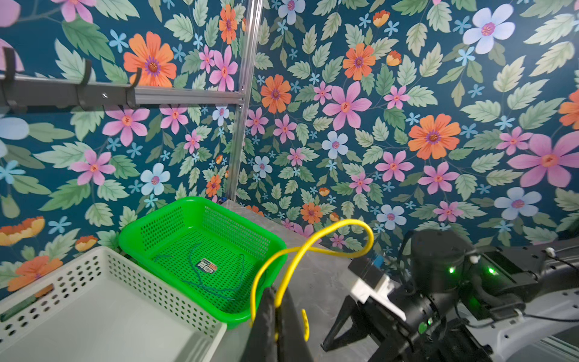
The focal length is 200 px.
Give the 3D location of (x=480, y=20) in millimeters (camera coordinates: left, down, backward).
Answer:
(-481, -361, -483)

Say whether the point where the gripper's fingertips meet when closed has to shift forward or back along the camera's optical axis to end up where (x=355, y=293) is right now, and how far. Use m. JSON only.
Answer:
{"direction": "forward", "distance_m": 0.160}

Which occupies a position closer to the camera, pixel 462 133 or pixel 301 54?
pixel 462 133

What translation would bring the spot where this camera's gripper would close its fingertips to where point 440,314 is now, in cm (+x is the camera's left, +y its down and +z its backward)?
(-21.5, 11.5, -17.4)

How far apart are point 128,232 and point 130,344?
0.724ft

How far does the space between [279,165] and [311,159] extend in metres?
0.136

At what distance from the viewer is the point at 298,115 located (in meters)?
0.724

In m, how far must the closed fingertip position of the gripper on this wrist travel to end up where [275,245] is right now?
0.524

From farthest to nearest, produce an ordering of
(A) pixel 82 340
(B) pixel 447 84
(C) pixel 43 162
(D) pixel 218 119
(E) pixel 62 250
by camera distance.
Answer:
(D) pixel 218 119, (B) pixel 447 84, (E) pixel 62 250, (A) pixel 82 340, (C) pixel 43 162

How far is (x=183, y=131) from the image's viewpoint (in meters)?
0.589

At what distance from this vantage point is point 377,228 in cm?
73.2

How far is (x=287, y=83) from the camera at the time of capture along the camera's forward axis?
70.7 cm

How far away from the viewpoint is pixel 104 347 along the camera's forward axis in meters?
0.374

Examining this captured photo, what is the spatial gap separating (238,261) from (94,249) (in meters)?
0.340

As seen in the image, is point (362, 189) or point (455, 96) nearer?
point (455, 96)

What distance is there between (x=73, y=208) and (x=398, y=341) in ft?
1.942

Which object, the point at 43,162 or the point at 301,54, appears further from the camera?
the point at 301,54

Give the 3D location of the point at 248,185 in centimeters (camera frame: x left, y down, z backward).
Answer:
(14.3, 1.4, -90.2)

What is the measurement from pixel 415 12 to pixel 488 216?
0.577m

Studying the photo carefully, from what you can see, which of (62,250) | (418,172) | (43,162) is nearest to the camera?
(43,162)

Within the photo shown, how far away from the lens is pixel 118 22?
361 mm

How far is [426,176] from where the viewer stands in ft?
2.055

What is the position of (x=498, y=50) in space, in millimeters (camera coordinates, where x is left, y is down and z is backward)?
(-528, -297, -487)

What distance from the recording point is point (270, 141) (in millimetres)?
797

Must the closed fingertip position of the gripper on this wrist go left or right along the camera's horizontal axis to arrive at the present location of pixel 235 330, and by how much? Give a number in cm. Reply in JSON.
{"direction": "left", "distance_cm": 10.0}

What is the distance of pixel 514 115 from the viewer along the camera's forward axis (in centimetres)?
51.2

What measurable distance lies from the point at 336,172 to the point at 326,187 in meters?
0.068
